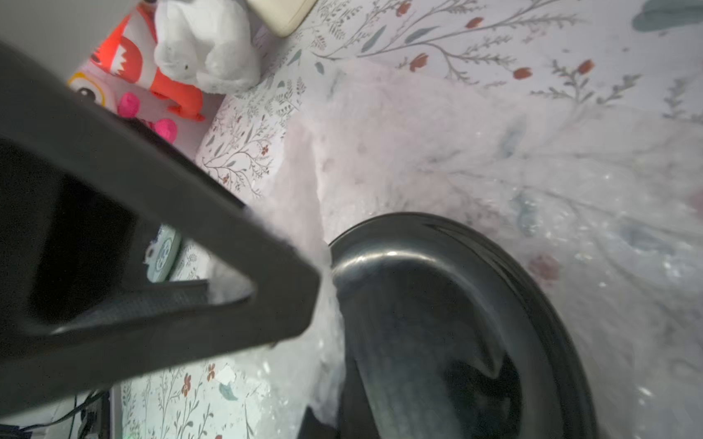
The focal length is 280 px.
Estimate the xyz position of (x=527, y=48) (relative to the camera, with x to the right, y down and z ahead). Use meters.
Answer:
(0.102, -0.093, 0.166)

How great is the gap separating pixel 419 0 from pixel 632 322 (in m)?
0.258

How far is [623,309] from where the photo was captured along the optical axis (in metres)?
0.108

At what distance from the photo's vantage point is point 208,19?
0.348 meters

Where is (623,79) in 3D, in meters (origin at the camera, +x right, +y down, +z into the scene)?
(0.124, -0.060, 0.132)

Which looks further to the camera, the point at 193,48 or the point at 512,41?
the point at 193,48

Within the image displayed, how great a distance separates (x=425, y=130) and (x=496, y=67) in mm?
53

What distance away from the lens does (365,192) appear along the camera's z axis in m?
0.209

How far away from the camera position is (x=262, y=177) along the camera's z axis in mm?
322

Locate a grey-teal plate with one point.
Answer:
[164,254]

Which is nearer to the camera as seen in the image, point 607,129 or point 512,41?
point 607,129

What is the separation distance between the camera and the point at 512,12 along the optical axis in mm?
181

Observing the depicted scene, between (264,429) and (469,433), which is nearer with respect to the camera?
(469,433)

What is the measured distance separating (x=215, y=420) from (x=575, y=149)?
0.305 metres

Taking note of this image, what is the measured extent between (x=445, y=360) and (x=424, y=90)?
0.547 ft

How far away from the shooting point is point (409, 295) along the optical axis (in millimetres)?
154

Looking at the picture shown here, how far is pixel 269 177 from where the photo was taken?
311 mm

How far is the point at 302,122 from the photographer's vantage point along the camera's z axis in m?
0.304
